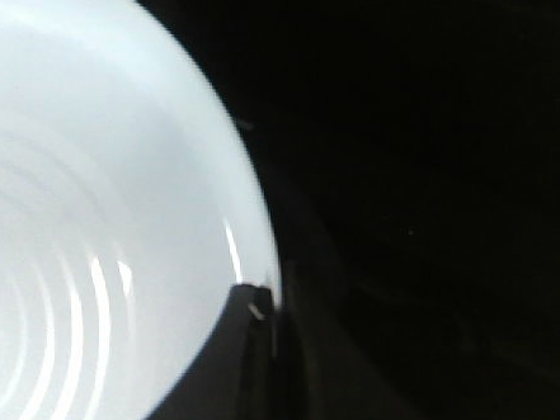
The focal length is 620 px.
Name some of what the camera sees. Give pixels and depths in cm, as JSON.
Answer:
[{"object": "plate", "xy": [14, 250], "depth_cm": 15.4}]

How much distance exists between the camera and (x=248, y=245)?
13.2 cm

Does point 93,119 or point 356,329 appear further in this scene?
point 356,329

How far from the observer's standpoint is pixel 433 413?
17.4 centimetres

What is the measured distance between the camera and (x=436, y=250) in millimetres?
182

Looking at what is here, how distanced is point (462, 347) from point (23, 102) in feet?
0.44

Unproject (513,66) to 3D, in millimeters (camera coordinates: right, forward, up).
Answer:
(70, 187, 43)

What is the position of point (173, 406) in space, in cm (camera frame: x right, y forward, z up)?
(-1.3, 7.7, -2.4)

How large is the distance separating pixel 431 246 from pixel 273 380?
0.09 metres

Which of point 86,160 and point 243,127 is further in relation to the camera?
point 243,127

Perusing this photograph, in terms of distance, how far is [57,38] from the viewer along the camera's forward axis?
0.15 meters

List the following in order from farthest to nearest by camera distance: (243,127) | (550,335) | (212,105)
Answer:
(243,127), (550,335), (212,105)

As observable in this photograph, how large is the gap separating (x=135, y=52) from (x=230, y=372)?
0.294 ft

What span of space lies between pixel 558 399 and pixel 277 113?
110 millimetres

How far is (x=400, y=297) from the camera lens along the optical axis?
18.1cm

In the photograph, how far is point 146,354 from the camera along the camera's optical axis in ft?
0.48

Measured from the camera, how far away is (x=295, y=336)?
0.09 m

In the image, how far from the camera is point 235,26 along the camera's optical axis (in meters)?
0.20
